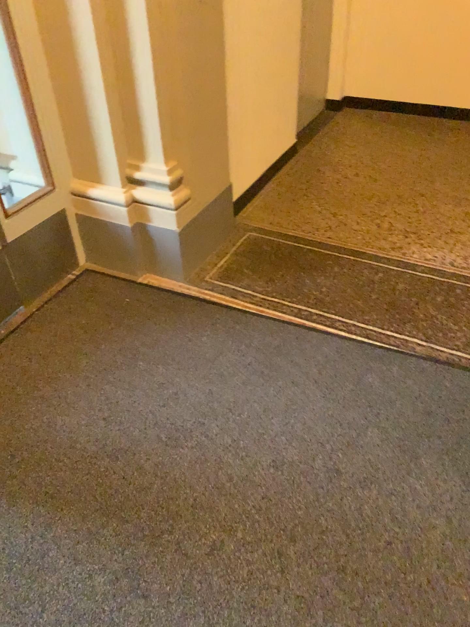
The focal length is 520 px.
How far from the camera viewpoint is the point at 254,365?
2.01m

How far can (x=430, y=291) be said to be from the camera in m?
2.36

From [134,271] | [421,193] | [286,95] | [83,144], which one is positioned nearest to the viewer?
[83,144]

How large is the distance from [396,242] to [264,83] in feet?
3.96

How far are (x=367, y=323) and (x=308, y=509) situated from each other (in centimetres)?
91

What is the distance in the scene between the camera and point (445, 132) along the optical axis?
3861 millimetres

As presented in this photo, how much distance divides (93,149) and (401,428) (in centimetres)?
168

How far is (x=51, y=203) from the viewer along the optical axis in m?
2.35

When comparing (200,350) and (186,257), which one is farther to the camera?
(186,257)

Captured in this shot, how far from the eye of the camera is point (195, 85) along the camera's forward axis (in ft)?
7.33

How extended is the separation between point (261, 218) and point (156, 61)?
1122 mm

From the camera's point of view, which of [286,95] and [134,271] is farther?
[286,95]

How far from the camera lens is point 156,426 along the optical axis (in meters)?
1.79

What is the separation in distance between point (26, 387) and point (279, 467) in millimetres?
993

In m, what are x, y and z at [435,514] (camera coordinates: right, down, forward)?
(0.58, 0.60, 1.50)

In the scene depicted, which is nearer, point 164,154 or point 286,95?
point 164,154

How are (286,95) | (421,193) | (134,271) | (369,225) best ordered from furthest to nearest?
(286,95) > (421,193) > (369,225) > (134,271)

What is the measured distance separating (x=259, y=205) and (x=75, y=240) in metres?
1.08

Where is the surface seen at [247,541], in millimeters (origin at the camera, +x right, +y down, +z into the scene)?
(37, 655, 1455)

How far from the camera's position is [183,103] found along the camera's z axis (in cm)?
220

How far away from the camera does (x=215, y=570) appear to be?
1.39 metres

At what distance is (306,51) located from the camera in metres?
3.97

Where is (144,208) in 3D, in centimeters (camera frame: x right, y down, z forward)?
(-40, -44, 233)
